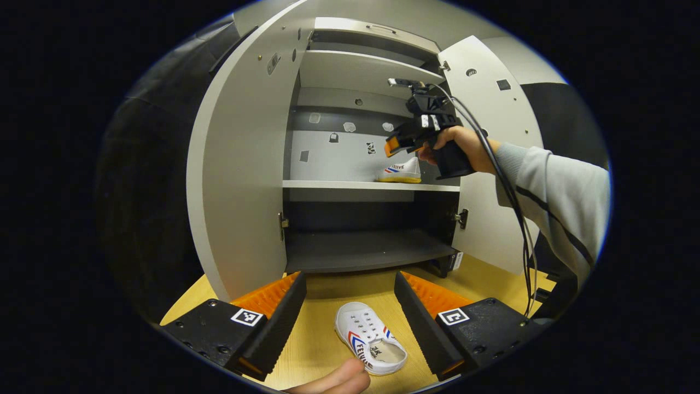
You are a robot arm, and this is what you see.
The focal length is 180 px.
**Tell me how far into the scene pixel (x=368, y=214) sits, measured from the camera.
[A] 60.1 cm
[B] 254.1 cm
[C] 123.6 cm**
[A]

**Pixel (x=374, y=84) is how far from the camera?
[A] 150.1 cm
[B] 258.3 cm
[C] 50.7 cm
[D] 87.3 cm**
[C]

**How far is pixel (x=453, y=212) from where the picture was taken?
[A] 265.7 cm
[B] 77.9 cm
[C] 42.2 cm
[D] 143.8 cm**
[C]

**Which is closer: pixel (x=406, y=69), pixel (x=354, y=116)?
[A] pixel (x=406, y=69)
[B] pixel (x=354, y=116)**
[A]

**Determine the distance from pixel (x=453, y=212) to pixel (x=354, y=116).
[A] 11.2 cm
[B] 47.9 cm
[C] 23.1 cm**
[B]

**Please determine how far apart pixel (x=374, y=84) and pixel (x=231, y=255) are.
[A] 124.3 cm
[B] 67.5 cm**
[B]

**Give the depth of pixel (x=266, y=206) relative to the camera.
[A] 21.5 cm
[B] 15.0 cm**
[A]

